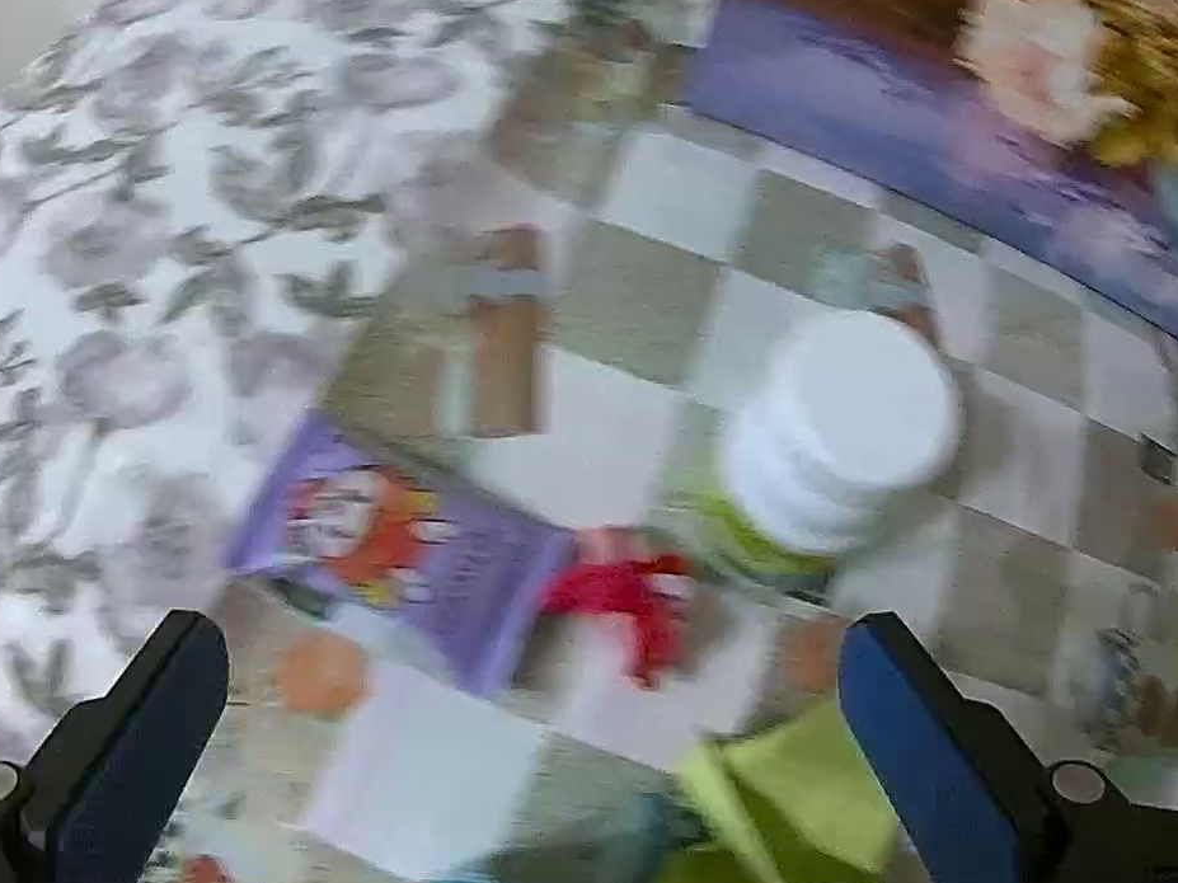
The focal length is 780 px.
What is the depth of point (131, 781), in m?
0.076
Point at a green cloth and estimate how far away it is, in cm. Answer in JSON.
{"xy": [802, 829], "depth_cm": 20.3}
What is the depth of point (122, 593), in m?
0.257
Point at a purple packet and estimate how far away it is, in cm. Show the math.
Position in the image: (343, 519)
Endpoints: (264, 485), (535, 619)
Apparent size = √((535 − 264)² + (619 − 485)²) = 302 px
Actual size ≈ 10.0 cm
Distance = focal length × actual size / apparent size = 780 × 10.0 / 302 = 25.8 cm
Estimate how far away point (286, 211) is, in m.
0.335
